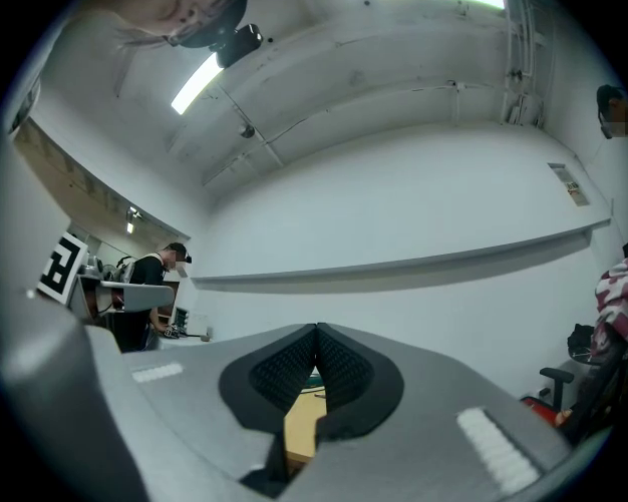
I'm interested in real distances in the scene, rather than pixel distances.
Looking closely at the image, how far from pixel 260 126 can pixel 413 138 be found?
6.195 ft

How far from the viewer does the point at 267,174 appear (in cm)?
209.8

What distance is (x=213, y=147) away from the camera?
1.870 meters

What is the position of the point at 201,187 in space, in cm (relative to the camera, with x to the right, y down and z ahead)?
(-212.4, -117.7, 234.0)

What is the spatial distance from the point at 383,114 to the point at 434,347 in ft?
7.055

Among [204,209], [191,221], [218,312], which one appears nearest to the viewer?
[218,312]

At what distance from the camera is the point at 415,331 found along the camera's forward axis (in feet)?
2.483

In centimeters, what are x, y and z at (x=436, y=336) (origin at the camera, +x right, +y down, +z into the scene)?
(73.1, 51.5, 68.6)

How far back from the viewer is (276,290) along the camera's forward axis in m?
1.339

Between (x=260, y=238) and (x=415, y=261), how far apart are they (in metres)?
1.366

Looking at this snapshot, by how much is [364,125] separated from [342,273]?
5.482 ft

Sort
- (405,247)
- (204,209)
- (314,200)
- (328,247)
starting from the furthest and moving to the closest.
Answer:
(204,209) → (314,200) → (328,247) → (405,247)

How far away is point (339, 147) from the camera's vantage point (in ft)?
5.242

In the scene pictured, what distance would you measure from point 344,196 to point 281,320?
3.843 ft

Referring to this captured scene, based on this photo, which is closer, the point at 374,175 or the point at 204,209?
the point at 374,175

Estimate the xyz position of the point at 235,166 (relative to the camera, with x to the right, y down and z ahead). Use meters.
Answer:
(-1.216, -1.291, 1.999)

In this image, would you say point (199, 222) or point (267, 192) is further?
point (199, 222)

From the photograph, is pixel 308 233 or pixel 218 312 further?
pixel 218 312

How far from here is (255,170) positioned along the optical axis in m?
2.007

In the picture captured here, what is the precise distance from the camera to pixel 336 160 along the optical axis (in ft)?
4.936

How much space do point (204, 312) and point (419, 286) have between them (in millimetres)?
2411

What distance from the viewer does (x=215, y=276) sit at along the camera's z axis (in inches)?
63.82

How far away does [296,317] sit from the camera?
3.758 ft
